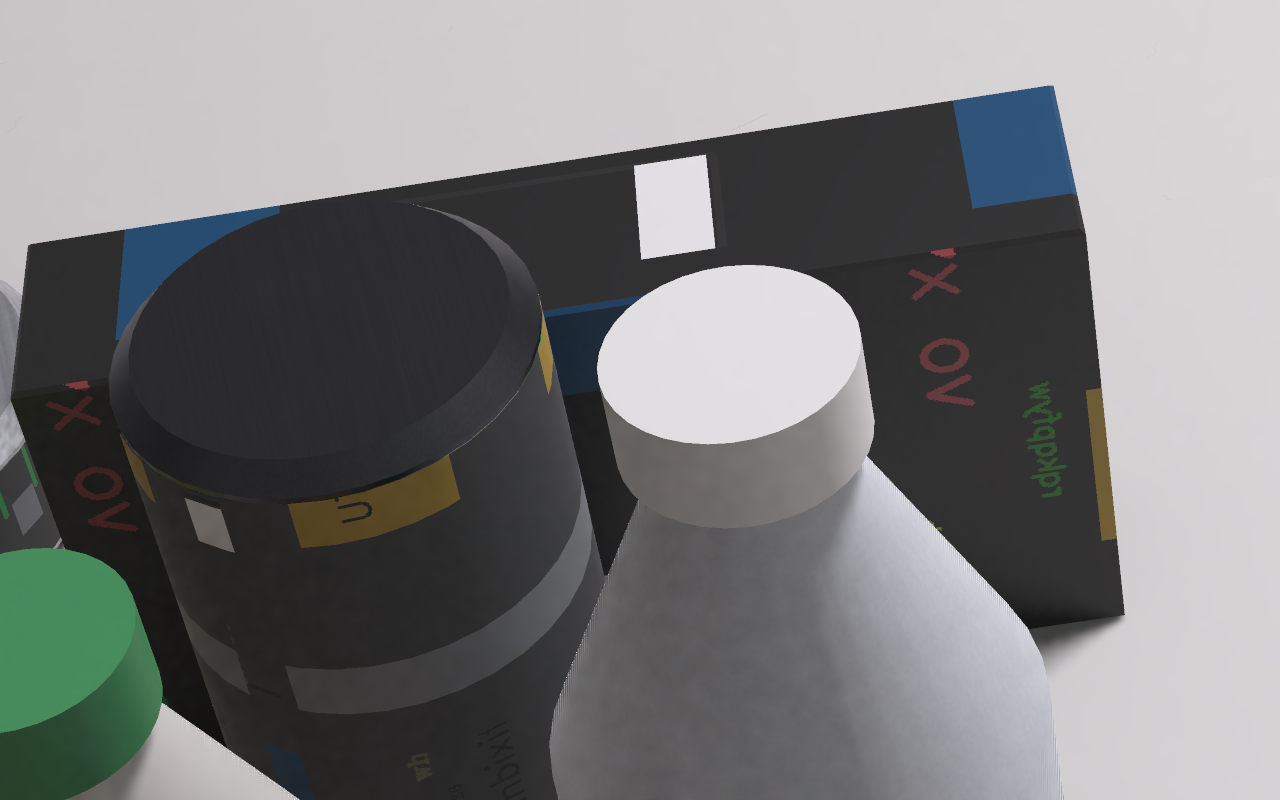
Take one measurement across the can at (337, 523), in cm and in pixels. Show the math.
Actual span ≈ 6.4 cm
Opposite edges: (165, 564), (578, 468)
Span in pixels = √((578 − 165)² + (564 − 468)²) = 424 px
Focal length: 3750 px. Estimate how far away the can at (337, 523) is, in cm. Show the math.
Distance from the camera = focal length × actual span / span in pixels = 3750 × 6.4 / 424 = 56.6 cm
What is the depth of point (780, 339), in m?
0.422
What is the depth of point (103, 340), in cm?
61.6
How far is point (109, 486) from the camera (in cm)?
62.4
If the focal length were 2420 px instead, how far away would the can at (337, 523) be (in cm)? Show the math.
Distance from the camera = focal length × actual span / span in pixels = 2420 × 6.4 / 424 = 36.5 cm
